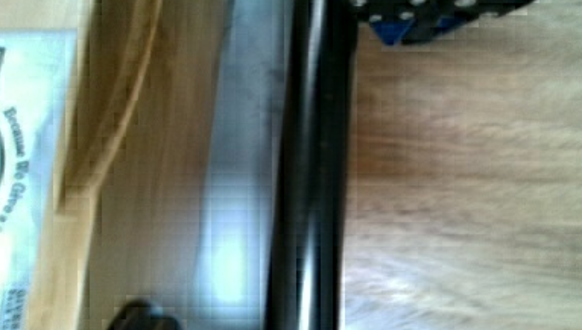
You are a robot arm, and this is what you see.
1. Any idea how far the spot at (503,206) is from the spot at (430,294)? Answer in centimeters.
4.9 cm.
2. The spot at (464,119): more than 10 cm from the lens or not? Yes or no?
Yes.
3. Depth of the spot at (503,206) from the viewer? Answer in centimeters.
19.8 cm.
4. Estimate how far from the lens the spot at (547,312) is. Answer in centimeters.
18.9 cm.
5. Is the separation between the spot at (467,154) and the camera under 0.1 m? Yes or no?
No.
